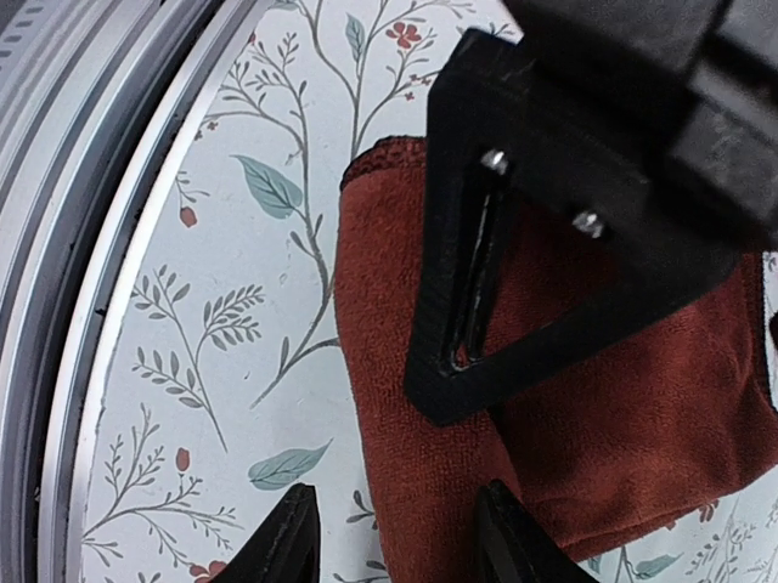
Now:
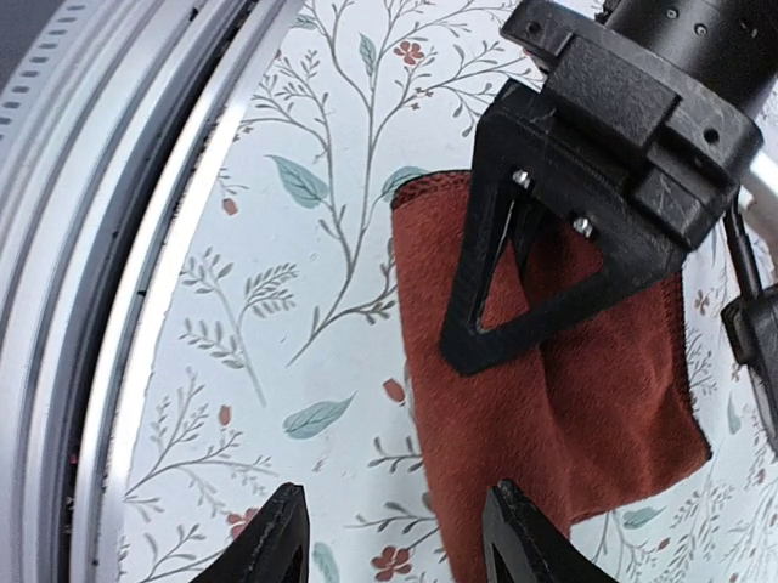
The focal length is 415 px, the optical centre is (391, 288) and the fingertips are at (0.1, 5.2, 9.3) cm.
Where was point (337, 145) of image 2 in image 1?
[315, 142]
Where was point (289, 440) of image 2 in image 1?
[256, 490]
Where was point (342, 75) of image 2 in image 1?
[324, 61]
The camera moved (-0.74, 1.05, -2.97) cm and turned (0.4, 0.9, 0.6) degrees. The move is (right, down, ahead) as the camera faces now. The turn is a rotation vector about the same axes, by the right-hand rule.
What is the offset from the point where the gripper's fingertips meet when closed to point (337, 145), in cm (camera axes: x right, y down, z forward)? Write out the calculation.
Same point in image 1: (315, 142)
Lens distortion: small
Corrected for the turn = (315, 142) rotated by (-0.4, -0.9, -0.6) degrees = (307, 146)
Shift in x = 307 − 337 = -30 px
Pixels from centre = 307 − 391 = -84 px
Depth = (focal length × move right − pixels from centre × move ahead) / shift = (415 × (-0.74) − (-84) × (-2.97)) / (-30) = (-307.1 − 249.48) / (-30) = -556.58 / (-30) = 18.6 cm
Right of the camera ≈ -2.5 cm
Down from the camera ≈ -6.7 cm
From the fingertips = (right, down, depth) − fingertips = (-2.5, -6.7, 18.6) − (0.1, 5.2, 9.3) = (-2.6, -11.9, 9.3) cm
Between the fingers? no
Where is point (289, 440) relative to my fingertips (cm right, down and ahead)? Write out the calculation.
Same point in image 1: (256, 490)
Lens distortion: too large to triangulate
Depth by eye ≈ 15.5 cm
Right of the camera ≈ -4.0 cm
Down from the camera ≈ 6.1 cm
From the fingertips = (right, down, depth) − fingertips = (-4.0, 6.1, 15.5) − (0.1, 5.2, 9.3) = (-4.1, 0.9, 6.2) cm
Between the fingers? no
